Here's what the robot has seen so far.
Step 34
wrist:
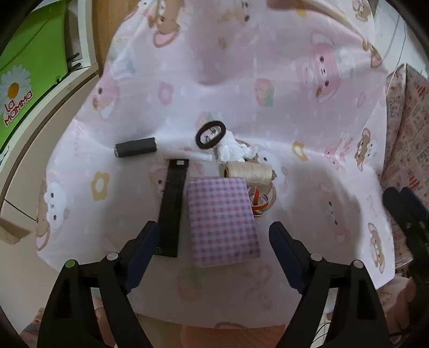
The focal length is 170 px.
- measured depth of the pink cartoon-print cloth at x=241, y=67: 0.15 metres
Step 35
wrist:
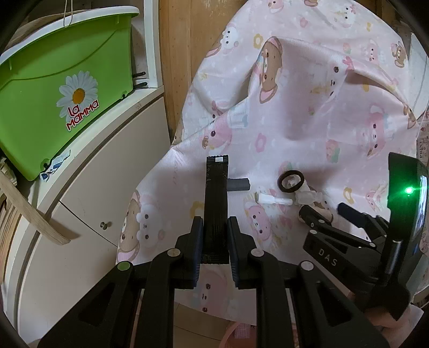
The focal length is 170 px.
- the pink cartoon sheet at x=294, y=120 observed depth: 0.19 metres
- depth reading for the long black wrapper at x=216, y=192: 0.14 metres
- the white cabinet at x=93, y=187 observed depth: 0.30 metres
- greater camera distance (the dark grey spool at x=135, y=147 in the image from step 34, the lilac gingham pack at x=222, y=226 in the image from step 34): The dark grey spool
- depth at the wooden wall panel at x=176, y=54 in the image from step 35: 0.47 metres
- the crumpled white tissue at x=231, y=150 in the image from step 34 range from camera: 0.18 metres
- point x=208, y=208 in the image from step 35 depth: 0.13 metres
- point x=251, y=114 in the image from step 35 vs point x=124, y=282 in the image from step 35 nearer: Point x=124, y=282 in the image from step 35
